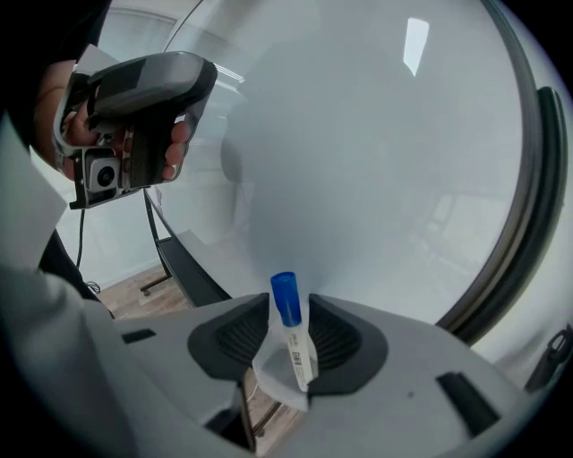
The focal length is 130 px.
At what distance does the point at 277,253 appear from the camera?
0.423 ft

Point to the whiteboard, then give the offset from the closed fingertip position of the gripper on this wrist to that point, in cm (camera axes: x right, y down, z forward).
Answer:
[376, 142], offset (6.2, -10.6, -4.1)

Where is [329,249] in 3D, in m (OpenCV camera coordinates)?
(0.033, 0.016, 0.100)

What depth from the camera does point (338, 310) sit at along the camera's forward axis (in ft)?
0.242

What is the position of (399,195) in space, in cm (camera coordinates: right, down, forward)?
(6.8, -2.0, 6.7)

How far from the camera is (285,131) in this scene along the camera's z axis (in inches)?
3.76

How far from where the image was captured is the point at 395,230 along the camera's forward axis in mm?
73

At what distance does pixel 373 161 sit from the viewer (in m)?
0.070

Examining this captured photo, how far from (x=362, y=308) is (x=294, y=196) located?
0.311 feet

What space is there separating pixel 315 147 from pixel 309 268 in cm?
9.7

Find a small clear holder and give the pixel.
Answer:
[267,374]

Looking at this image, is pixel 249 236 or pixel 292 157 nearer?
pixel 292 157

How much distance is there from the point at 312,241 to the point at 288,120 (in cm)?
10.1

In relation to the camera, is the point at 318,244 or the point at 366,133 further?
the point at 318,244

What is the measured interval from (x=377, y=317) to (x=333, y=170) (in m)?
0.096

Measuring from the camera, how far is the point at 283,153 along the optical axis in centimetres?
10.0

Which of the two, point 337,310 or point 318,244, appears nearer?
point 337,310

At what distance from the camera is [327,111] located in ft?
0.250

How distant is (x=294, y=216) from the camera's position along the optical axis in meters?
0.110
